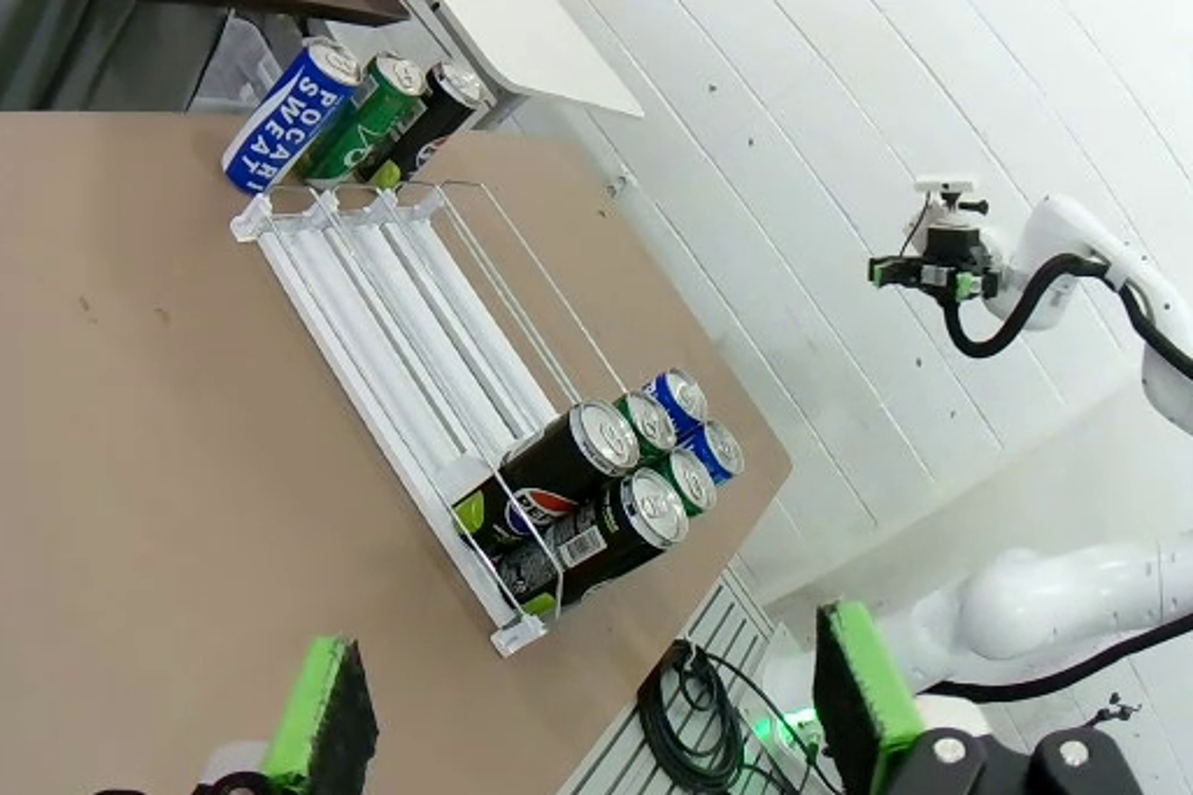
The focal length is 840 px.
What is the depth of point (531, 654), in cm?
58.7
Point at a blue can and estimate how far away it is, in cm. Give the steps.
Position in the image: (673, 389)
Edges: (661, 374), (700, 424)
Size in pixels = √((700 − 661)² + (424 − 374)²) = 63 px
Physical size ≈ 5.0 cm
Distance = focal length × physical size / size in pixels = 840 × 5.0 / 63 = 66.7 cm
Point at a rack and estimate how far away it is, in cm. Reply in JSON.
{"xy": [429, 368], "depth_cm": 67.0}
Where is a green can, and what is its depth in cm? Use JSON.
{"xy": [373, 124], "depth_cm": 65.5}
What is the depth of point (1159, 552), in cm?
78.8
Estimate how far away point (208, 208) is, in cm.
57.6
